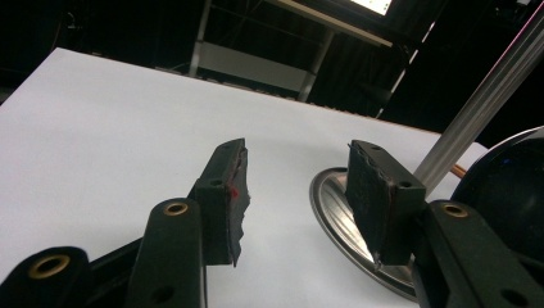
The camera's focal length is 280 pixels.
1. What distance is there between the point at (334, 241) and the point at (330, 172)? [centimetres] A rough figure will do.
~9 cm
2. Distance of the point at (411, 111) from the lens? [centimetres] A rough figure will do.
~148 cm
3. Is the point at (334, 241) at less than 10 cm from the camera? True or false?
false
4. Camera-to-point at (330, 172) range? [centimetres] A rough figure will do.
~27 cm
